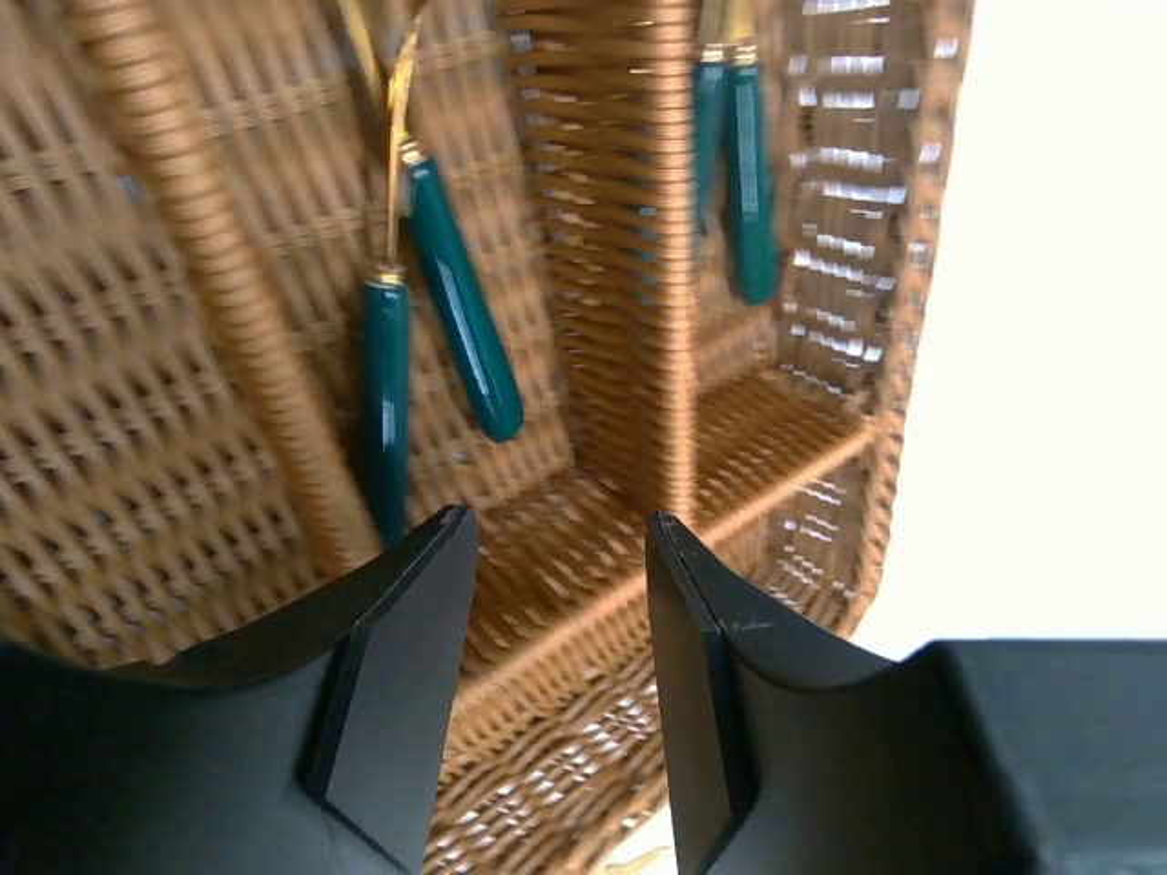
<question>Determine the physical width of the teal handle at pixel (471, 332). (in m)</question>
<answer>0.011 metres</answer>
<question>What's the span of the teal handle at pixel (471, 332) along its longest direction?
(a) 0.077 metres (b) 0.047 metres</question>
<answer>a</answer>
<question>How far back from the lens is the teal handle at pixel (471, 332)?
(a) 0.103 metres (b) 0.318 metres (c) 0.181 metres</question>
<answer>c</answer>
